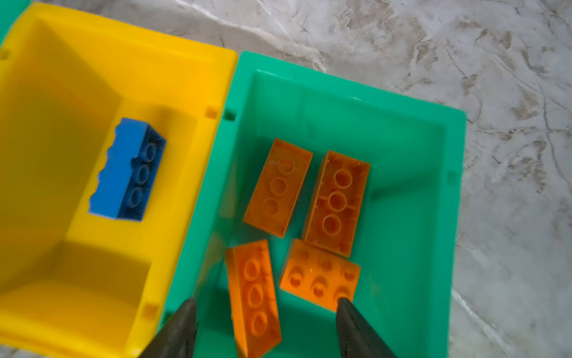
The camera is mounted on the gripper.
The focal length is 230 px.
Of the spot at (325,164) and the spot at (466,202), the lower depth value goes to the spot at (325,164).
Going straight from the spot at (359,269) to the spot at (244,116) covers 4.7 inches.
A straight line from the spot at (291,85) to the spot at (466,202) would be 6.9 inches long.
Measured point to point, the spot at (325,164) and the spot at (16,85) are 7.3 inches apart.
